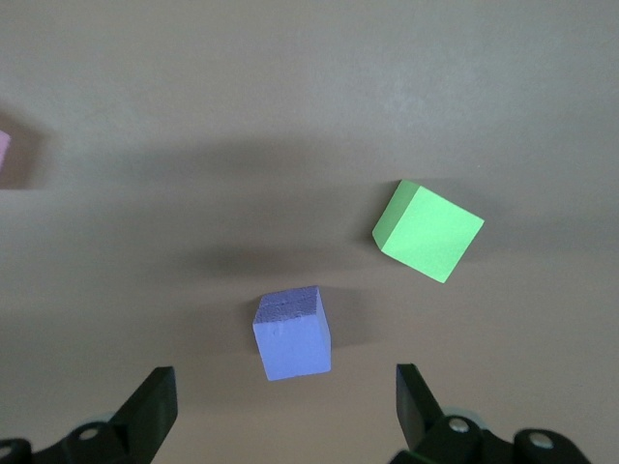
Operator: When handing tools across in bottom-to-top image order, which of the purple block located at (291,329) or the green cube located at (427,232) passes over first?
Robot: The purple block.
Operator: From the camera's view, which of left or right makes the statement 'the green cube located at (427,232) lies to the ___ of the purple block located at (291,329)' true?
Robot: Right.
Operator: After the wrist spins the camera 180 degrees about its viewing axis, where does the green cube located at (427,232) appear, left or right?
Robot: Left.
